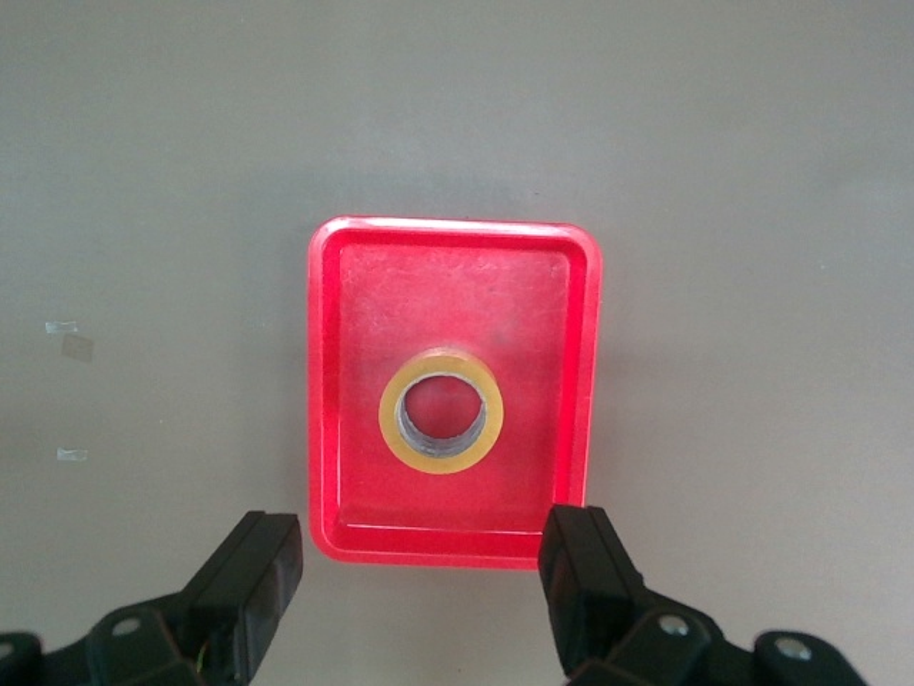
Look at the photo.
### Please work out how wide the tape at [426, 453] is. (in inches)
4.4

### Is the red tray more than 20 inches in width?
No.

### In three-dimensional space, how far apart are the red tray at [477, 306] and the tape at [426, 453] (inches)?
5.8

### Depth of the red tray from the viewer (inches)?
20.8

